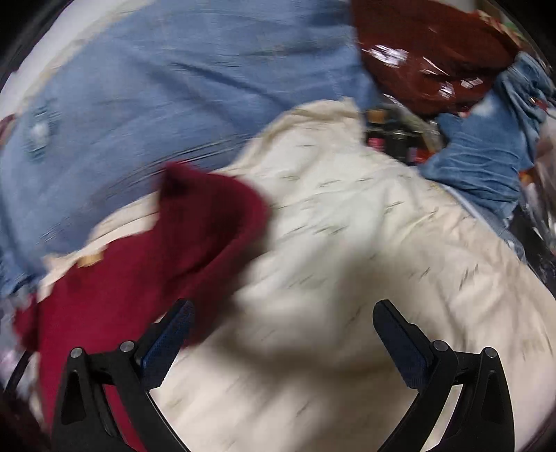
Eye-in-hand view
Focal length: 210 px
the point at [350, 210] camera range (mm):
183
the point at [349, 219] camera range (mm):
179
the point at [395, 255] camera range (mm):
170
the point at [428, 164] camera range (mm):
242
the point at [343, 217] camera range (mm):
181
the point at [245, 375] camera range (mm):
131
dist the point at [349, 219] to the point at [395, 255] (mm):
53
